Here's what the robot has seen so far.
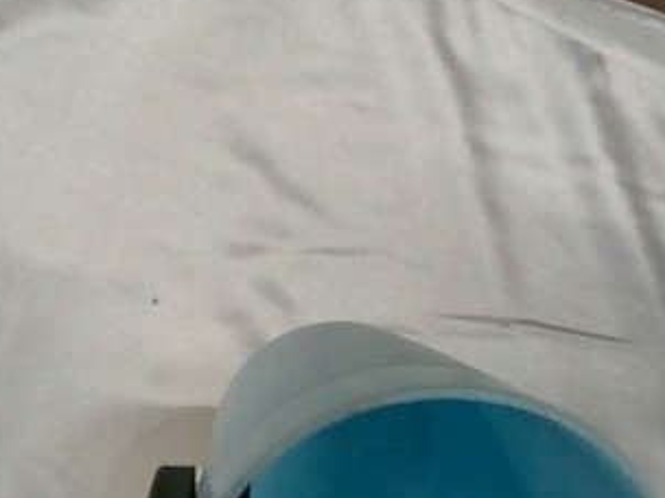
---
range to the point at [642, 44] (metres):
0.442
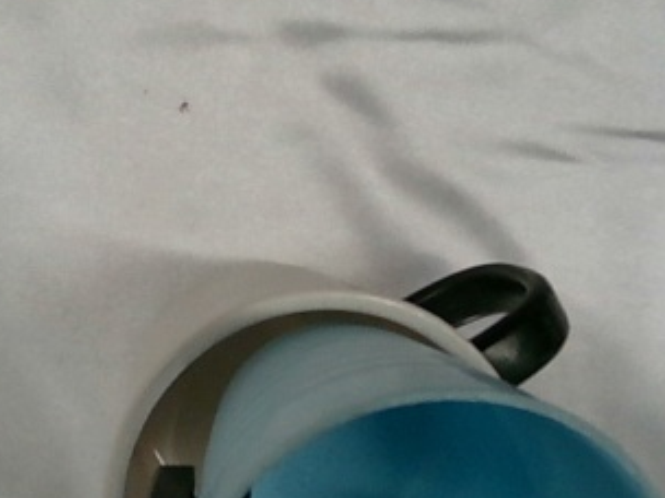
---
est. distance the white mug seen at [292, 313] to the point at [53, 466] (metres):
0.093
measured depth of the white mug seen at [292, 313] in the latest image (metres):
0.232
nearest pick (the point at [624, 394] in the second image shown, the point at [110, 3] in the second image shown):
point at [110, 3] in the second image shown
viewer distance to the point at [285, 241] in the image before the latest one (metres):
0.386
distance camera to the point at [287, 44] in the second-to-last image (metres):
0.381
